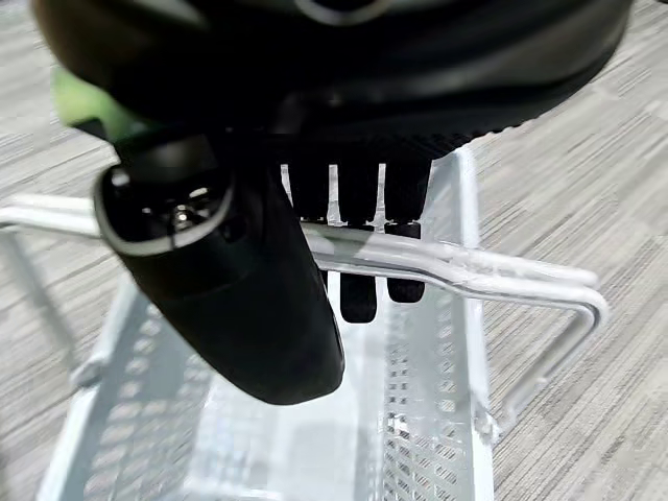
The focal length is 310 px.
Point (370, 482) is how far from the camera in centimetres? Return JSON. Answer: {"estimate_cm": 36.4}
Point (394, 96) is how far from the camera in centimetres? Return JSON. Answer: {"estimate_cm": 5.2}
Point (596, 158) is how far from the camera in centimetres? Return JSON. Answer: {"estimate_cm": 95.5}
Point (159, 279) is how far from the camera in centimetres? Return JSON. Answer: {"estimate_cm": 5.6}
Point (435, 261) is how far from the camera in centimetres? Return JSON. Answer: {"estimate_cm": 9.5}
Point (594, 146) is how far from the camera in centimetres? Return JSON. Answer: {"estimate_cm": 98.6}
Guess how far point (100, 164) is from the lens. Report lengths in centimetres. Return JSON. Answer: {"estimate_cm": 89.3}
